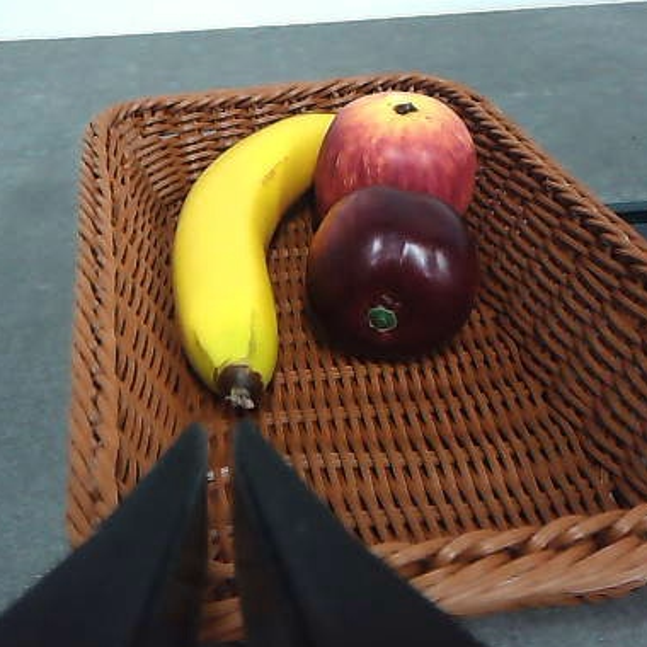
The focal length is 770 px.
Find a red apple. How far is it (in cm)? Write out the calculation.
Pixel: (395, 148)
Edge pixels: (323, 149), (476, 153)
Size in pixels = √((476 - 323)² + (153 - 149)²) = 153 px
True size ≈ 6.5 cm
Distance from the camera = focal length · true size / size in pixels = 770 · 6.5 / 153 = 32.7 cm
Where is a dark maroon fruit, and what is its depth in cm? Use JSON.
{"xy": [390, 271], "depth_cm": 27.0}
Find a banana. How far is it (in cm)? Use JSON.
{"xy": [229, 242], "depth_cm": 29.9}
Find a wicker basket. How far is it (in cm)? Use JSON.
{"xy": [583, 363], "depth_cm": 26.5}
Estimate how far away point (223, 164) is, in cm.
35.0
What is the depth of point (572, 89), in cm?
54.3
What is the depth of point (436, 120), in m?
0.33
